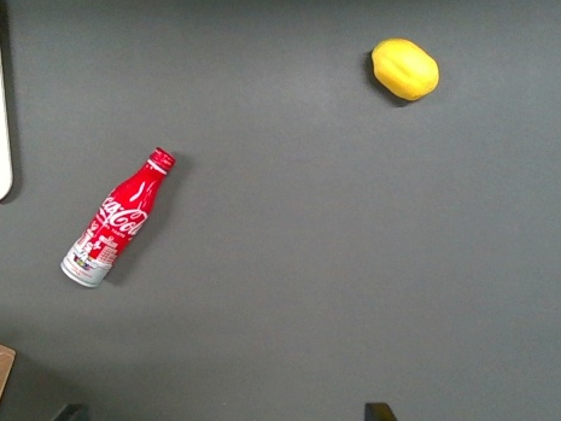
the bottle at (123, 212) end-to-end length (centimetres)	18.4
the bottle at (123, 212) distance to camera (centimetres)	53.4
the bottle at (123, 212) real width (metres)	0.051
